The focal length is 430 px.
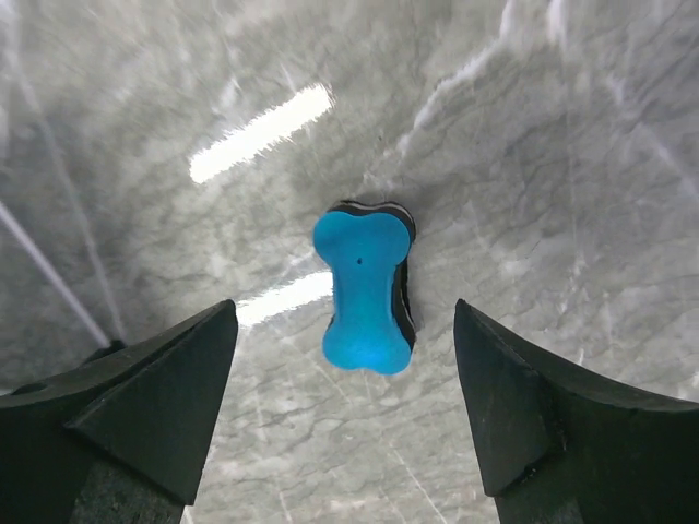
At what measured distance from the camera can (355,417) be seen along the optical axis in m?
0.227

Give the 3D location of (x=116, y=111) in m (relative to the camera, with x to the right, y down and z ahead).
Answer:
(-0.105, -0.064, 0.185)

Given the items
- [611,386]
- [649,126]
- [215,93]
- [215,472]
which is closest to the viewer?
[611,386]

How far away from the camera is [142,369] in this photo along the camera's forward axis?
88mm

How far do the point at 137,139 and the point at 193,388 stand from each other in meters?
0.127

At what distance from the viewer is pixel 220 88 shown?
172 mm

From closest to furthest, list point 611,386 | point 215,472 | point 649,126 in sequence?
point 611,386 < point 649,126 < point 215,472

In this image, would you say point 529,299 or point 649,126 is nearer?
point 649,126

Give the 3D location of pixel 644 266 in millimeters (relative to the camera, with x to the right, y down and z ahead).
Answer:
(113, 3, 167)

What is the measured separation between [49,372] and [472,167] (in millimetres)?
274

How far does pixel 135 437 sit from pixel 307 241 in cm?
11.8

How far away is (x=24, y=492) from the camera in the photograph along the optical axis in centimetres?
6.1

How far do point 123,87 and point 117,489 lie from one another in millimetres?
163

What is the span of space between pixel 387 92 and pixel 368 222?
0.049m

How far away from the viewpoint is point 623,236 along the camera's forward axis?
165 millimetres

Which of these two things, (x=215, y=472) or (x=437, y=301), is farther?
(x=215, y=472)

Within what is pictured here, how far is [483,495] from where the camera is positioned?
0.232 metres

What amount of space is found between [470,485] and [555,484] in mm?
183

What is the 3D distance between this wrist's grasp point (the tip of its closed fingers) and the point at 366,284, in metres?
0.024

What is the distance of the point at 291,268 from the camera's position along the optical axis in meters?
0.199

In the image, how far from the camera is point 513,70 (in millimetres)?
150

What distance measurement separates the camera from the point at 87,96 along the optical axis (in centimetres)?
18.4

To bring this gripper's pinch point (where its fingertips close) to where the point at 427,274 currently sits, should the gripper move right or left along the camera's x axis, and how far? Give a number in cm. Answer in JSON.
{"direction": "right", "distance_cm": 3.5}

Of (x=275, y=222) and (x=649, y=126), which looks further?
(x=275, y=222)

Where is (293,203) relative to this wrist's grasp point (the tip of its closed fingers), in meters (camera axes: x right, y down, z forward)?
(-0.023, -0.043, 0.036)

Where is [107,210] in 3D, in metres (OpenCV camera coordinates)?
(-0.121, -0.024, 0.205)

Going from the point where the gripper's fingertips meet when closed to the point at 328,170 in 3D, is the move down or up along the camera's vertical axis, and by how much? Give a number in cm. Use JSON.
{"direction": "up", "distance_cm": 5.5}
